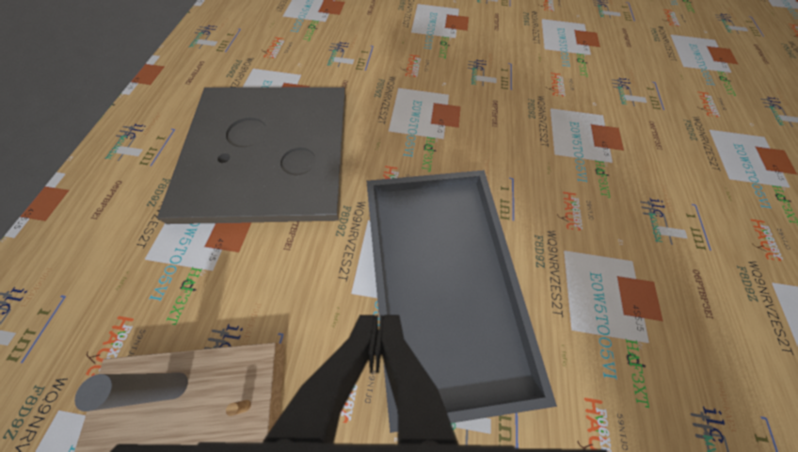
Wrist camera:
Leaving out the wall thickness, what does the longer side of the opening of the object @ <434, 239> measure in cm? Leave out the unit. 20.2
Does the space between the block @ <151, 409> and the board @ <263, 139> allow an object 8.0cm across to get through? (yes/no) Yes.
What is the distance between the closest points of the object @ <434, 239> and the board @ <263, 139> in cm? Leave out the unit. 2.9
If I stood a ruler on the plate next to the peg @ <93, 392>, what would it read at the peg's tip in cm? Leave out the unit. 6.6
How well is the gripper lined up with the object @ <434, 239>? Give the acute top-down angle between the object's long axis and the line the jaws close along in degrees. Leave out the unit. 82
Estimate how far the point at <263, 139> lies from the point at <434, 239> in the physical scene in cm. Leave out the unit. 21.9
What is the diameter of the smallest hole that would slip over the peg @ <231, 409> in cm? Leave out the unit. 0.8
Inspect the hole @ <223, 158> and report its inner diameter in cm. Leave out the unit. 1.3
